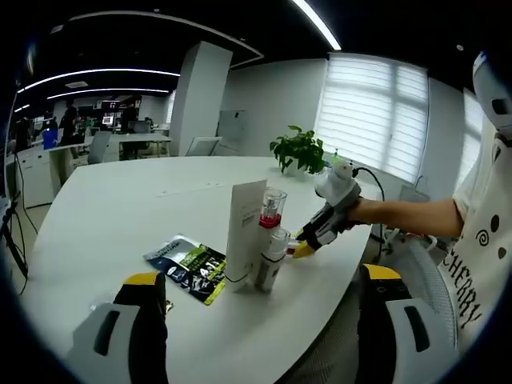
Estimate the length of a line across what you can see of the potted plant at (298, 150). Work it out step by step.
Actual size ≈ 36.0 cm
Edges: (270, 150), (322, 150)
Size in pixels = 322 - 270 = 52 px
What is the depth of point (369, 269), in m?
0.089
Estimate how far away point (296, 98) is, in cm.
254.6
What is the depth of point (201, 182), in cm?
69.7
